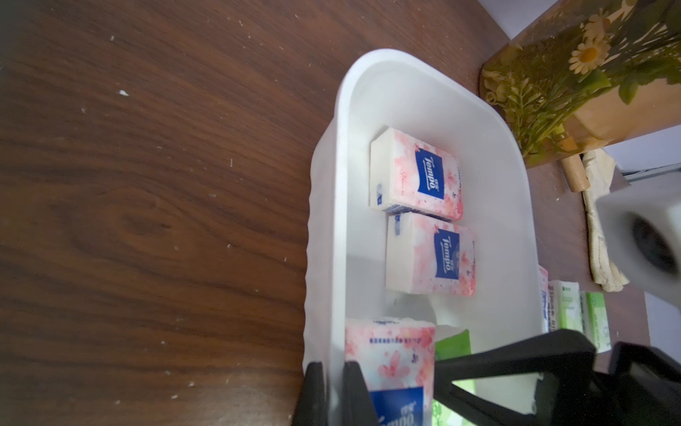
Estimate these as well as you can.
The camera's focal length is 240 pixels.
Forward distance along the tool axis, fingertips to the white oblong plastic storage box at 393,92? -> 12.0 centimetres
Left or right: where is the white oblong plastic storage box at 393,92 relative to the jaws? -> Right
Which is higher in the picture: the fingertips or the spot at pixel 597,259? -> The spot at pixel 597,259
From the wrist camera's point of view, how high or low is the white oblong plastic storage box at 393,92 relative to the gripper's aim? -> 9.4 centimetres up
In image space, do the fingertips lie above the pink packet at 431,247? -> No
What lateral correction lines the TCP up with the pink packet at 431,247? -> 6.6 centimetres to the right
